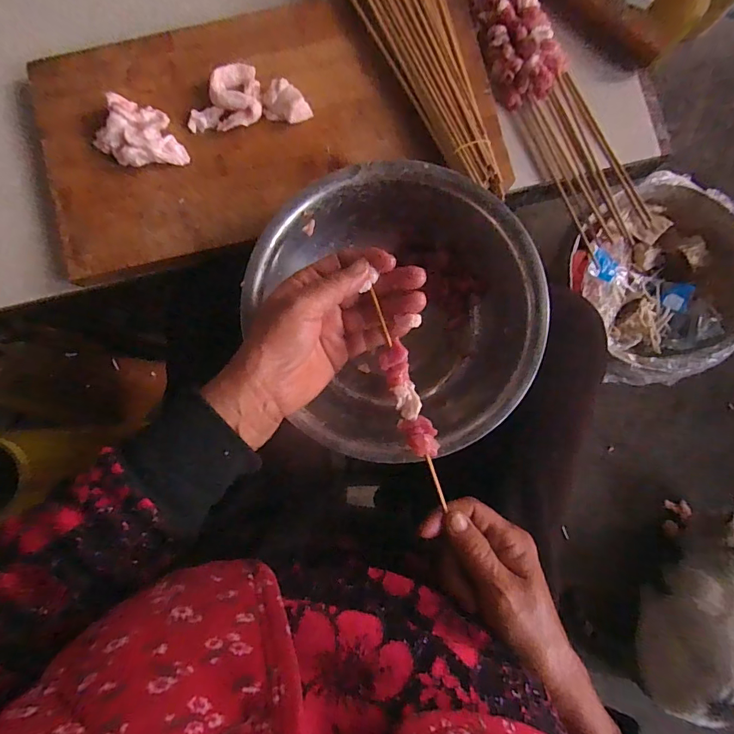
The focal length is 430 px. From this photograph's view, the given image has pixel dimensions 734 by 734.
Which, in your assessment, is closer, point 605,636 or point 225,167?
point 225,167

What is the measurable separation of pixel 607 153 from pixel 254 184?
1.060 feet

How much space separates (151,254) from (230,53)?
195 millimetres

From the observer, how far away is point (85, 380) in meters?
0.659

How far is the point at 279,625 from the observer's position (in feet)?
0.658

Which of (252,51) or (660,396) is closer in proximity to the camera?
(252,51)

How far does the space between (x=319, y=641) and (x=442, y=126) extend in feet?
1.262

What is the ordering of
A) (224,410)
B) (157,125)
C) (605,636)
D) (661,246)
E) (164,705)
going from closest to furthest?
(164,705), (224,410), (157,125), (661,246), (605,636)

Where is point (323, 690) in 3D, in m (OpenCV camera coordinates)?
(-0.022, 0.164, 0.216)

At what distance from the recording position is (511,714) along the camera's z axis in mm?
219

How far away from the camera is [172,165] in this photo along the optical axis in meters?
0.374

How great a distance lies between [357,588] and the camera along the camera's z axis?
295 millimetres

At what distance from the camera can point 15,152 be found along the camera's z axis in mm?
390

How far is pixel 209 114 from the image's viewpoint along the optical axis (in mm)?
374

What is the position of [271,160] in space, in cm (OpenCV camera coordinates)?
(-8.4, -18.4, 37.9)

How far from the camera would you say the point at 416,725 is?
192mm

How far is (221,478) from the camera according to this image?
11.21 inches

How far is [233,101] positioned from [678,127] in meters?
0.886

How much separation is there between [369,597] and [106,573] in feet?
0.530

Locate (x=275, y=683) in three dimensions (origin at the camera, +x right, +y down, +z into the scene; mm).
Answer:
(-37, 129, 174)

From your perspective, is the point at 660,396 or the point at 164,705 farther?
the point at 660,396

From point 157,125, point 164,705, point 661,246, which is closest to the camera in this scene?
point 164,705

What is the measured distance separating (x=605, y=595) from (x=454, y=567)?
64.6 centimetres
